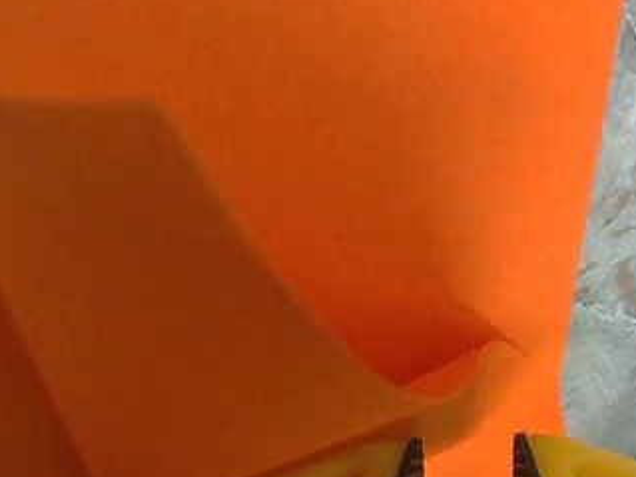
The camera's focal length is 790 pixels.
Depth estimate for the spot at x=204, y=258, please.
6.7 centimetres.

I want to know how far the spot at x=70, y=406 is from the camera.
6.5 centimetres.

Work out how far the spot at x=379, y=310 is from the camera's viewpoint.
8.1 centimetres.

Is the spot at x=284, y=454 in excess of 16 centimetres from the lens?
Nope.

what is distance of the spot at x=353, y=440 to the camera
8.5 centimetres.

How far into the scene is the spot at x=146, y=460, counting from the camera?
7.1 centimetres.

